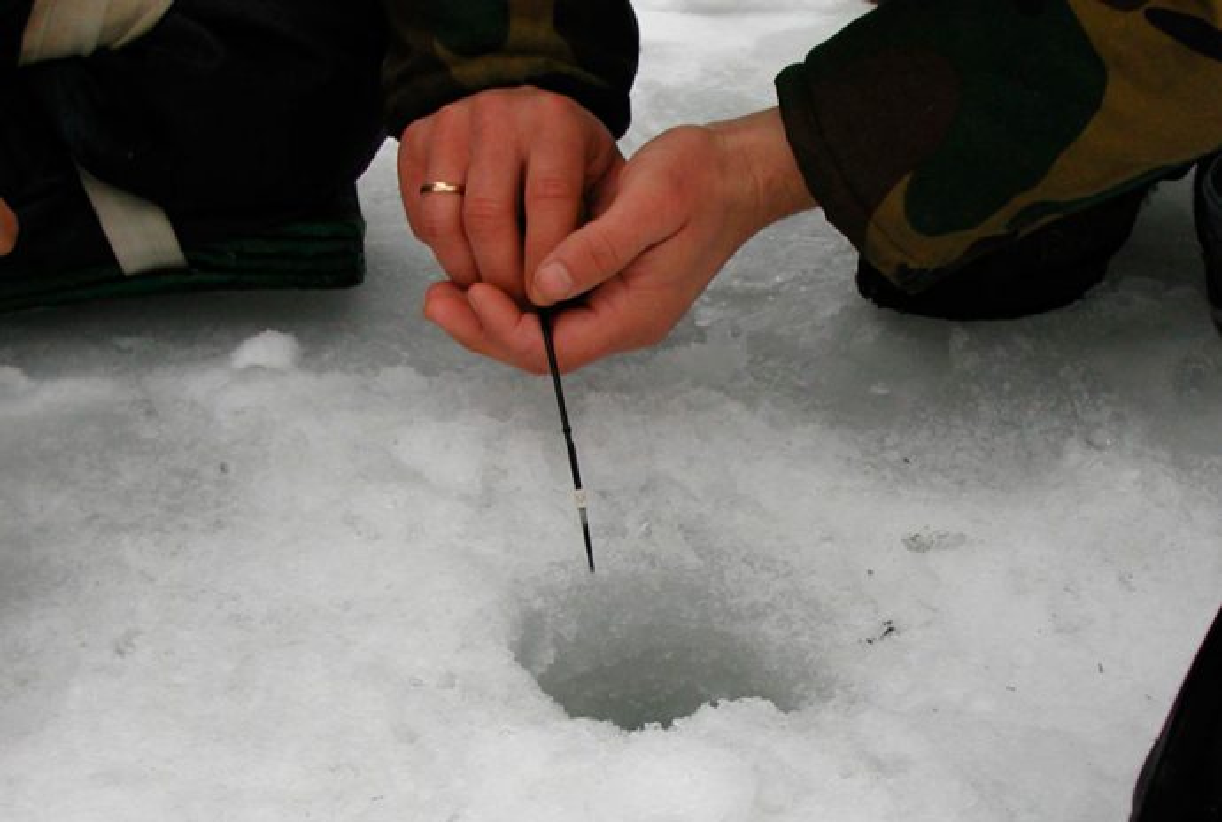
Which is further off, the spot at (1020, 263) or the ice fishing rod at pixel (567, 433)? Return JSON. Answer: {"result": "spot at (1020, 263)"}
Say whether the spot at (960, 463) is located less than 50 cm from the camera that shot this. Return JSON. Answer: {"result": false}
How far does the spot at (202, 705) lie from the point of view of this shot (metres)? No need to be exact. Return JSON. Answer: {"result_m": 0.89}
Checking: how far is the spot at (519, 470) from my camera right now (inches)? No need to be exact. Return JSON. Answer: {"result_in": 40}
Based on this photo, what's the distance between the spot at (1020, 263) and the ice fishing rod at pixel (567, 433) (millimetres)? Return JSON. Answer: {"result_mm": 299}
